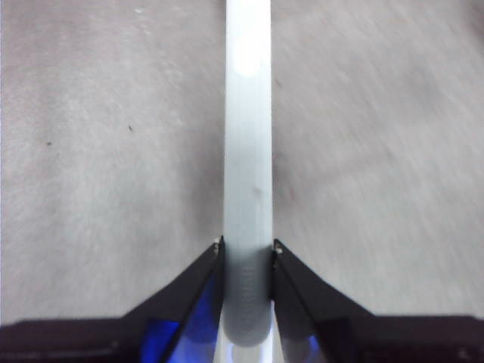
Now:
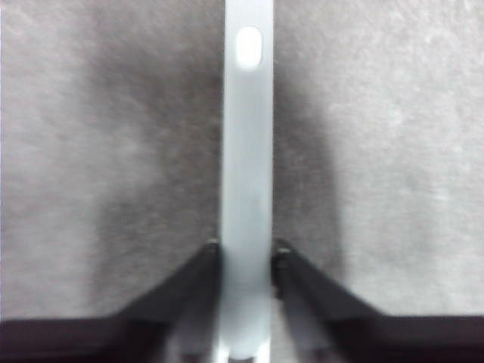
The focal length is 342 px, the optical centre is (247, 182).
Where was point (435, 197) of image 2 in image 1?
[370, 103]
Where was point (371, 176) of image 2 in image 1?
[337, 101]
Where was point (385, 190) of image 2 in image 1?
[344, 105]
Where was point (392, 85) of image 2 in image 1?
[337, 61]
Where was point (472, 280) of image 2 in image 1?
[398, 134]
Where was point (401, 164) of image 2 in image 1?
[350, 93]
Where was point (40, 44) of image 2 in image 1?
[187, 82]
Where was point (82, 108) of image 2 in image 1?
[208, 101]
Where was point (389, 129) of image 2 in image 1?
[341, 80]
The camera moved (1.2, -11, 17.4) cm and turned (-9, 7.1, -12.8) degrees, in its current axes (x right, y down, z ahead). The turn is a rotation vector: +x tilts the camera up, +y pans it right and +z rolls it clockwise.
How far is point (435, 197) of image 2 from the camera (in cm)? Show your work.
Same point in image 1: (370, 103)
Lens distortion: small
Corrected for the turn = (370, 103) rotated by (9, -7.1, 12.8) degrees = (349, 74)
Parallax in y = 74 - 197 = -123 px
Pixels from centre = 74 - 182 = -108 px
Depth = (focal length × move down - pixels from centre × move ahead) / parallax = (342 × (-11) - (-108) × 17.4) / (-123) = (-3762 - (-1879.2)) / (-123) = -1882.8 / (-123) = 15.3 cm
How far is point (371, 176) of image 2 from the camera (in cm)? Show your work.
Same point in image 1: (337, 101)
Lens distortion: small
Corrected for the turn = (337, 101) rotated by (9, -7.1, 12.8) degrees = (318, 63)
Parallax in y = 63 - 176 = -113 px
Pixels from centre = 63 - 182 = -119 px
Depth = (focal length × move down - pixels from centre × move ahead) / parallax = (342 × (-11) - (-119) × 17.4) / (-113) = (-3762 - (-2070.6)) / (-113) = -1691.4 / (-113) = 15.0 cm
